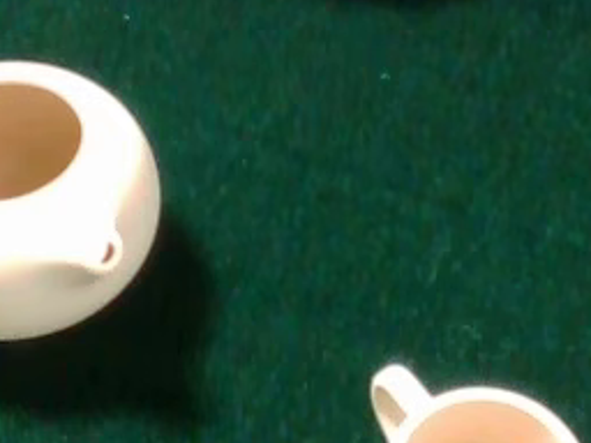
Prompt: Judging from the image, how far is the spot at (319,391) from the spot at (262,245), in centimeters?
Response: approx. 5.9 centimeters

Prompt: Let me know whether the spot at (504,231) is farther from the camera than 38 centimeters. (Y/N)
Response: Y

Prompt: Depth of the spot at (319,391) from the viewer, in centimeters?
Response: approx. 43.8 centimeters

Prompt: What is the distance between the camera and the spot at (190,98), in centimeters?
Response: approx. 51.1 centimeters

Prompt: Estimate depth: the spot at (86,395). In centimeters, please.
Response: approx. 43.6 centimeters

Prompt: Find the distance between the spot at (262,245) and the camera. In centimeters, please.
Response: approx. 47.1 centimeters

